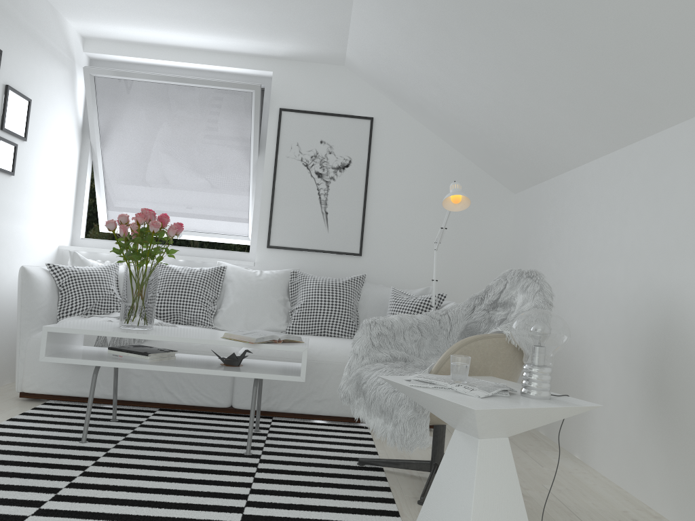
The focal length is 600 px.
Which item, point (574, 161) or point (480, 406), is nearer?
point (480, 406)

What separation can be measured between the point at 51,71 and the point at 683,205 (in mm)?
3866

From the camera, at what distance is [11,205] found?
368 cm

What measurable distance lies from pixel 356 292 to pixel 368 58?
1627mm

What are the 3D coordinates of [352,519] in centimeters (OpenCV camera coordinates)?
(2, 91, 211)

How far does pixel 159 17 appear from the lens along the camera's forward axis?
4.02m

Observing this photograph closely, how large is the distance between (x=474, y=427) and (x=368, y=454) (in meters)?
1.26

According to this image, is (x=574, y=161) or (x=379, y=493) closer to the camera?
(x=379, y=493)

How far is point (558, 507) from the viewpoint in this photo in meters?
2.42

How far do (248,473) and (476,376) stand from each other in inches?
40.3

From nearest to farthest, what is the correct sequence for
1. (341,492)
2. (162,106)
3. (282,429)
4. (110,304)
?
(341,492) → (282,429) → (110,304) → (162,106)

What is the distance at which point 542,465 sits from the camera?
3011 mm

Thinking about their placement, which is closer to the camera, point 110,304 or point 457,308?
point 457,308

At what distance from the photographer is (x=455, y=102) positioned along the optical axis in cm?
388

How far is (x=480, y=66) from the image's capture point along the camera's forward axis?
128 inches

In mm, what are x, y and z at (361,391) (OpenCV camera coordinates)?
(61, 573, 2626)

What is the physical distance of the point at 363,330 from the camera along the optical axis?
2.83 m

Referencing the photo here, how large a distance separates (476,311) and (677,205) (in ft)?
3.20

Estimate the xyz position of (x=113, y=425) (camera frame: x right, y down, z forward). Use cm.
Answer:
(-119, 84, 306)

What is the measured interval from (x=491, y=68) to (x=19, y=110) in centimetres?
280

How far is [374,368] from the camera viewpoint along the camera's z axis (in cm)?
260

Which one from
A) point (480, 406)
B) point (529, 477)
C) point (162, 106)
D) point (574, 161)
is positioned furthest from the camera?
point (162, 106)

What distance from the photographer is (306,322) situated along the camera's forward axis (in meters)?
3.94
